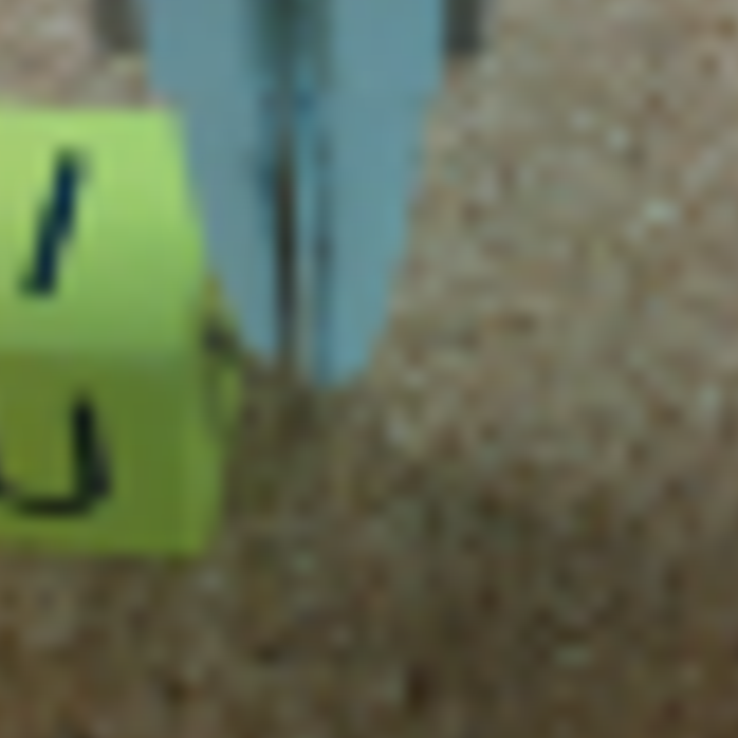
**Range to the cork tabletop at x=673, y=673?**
Around 20.7 centimeters.

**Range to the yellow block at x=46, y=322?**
Around 18.6 centimeters.

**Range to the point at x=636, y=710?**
Around 20.4 centimeters.

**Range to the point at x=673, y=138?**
Around 25.6 centimeters.

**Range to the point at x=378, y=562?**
Around 21.5 centimeters.

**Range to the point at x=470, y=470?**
Around 22.3 centimeters.

